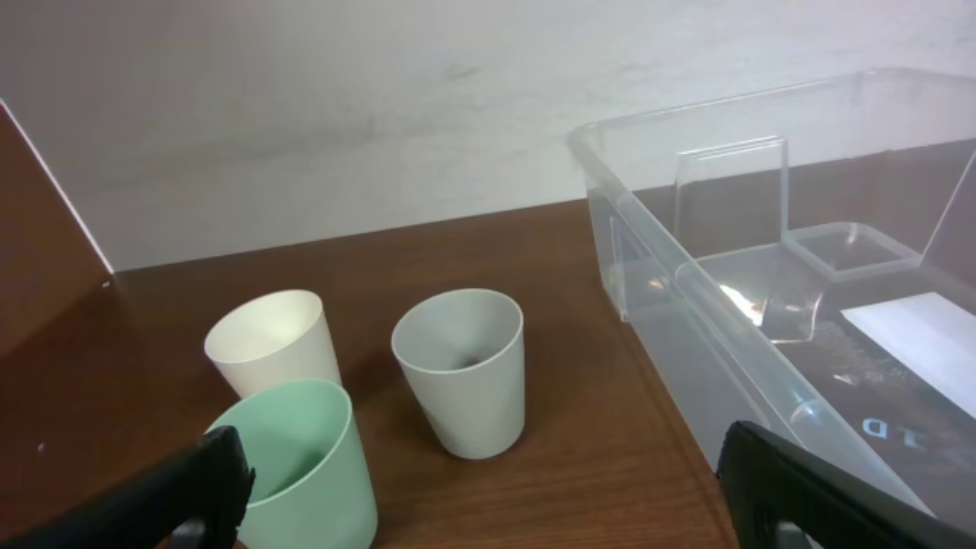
> Suppose a radar at the camera lens pinged once. Would the echo off the white cup near [459, 351] arrive after the echo off the mint green plastic cup near [313, 504]?
Yes.
> Would the white cup near [459, 351] need a longer hook than the mint green plastic cup near [313, 504] to pull it in to the camera?
Yes.
> Trimming the image upward from its lower edge, which of the mint green plastic cup near [313, 504] or the white cup near [459, 351] is the first to be trimmed off?
The mint green plastic cup.
